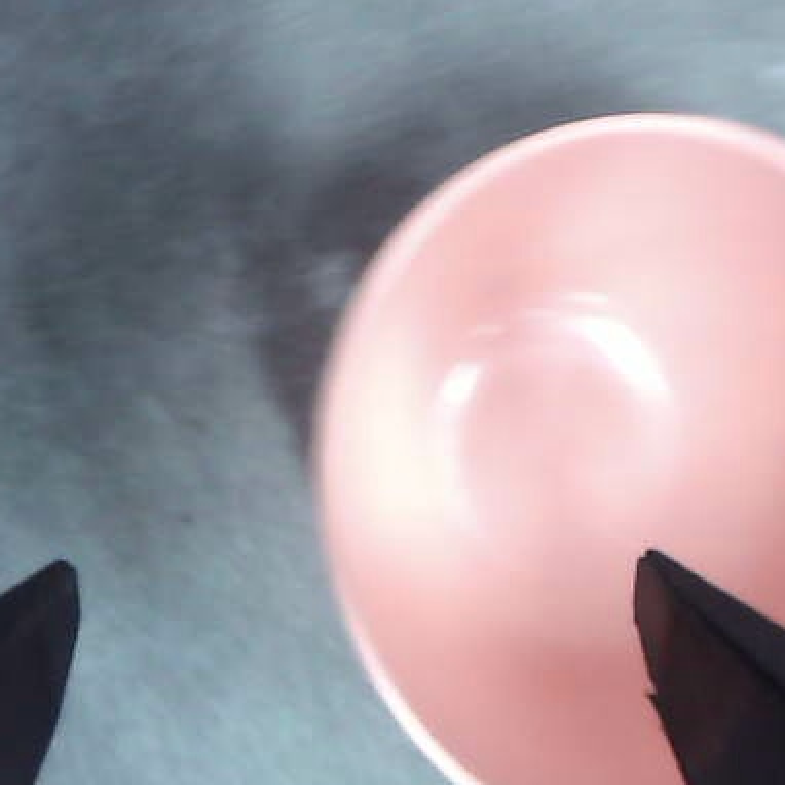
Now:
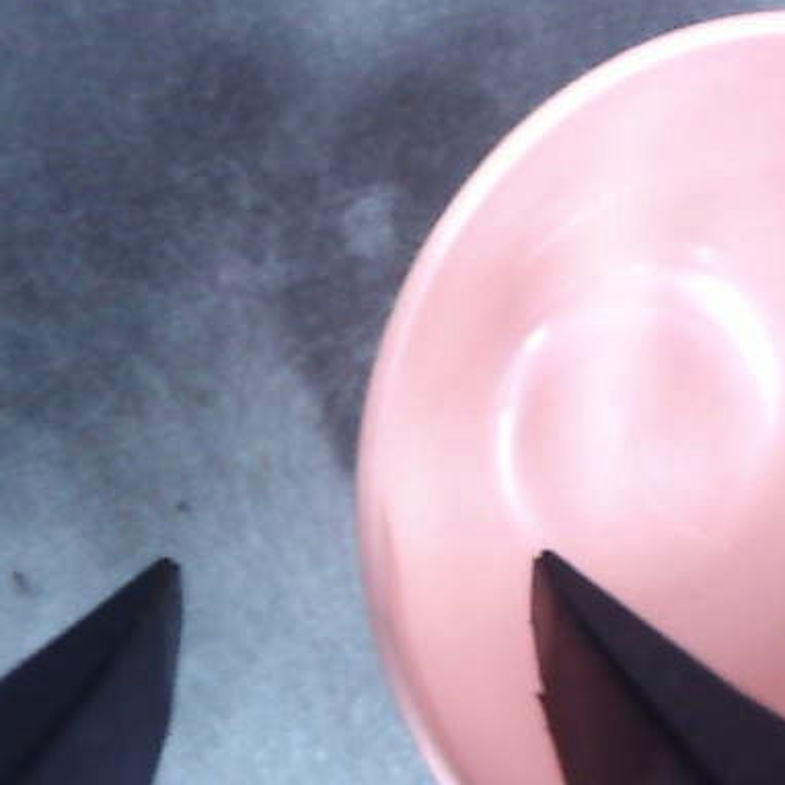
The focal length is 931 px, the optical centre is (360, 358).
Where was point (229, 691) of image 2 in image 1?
[225, 673]
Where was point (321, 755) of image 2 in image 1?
[304, 727]
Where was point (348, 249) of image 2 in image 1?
[317, 303]
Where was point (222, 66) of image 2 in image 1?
[212, 161]
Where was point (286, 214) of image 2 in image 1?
[265, 276]
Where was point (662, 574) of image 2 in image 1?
[584, 563]
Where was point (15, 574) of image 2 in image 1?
hidden
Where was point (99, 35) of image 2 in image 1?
[113, 140]
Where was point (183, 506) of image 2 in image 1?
[186, 518]
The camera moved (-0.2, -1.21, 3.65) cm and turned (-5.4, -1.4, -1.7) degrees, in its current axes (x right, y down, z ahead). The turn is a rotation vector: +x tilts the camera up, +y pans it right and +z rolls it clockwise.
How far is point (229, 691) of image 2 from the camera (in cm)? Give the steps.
Match in image 1: (225, 673)
Lens distortion: small
Corrected for the turn = (225, 673) rotated by (5.4, 1.4, 1.7) degrees = (244, 573)
Disparity in y = 573 - 691 = -118 px
Pixels from centre = 573 - 358 = 215 px
Depth = (focal length * move down - pixels from centre * move ahead) / disparity = (931 * (-1.21) - 215 * 3.65) / (-118) = (-1126.51 - 784.75) / (-118) = -1911.26 / (-118) = 16.2 cm
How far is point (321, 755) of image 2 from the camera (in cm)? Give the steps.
Match in image 1: (304, 727)
Lens distortion: small
Corrected for the turn = (304, 727) rotated by (5.4, 1.4, 1.7) degrees = (319, 627)
Disparity in y = 627 - 755 = -128 px
Pixels from centre = 627 - 358 = 269 px
Depth = (focal length * move down - pixels from centre * move ahead) / disparity = (931 * (-1.21) - 269 * 3.65) / (-128) = (-1126.51 - 981.85) / (-128) = -2108.36 / (-128) = 16.5 cm
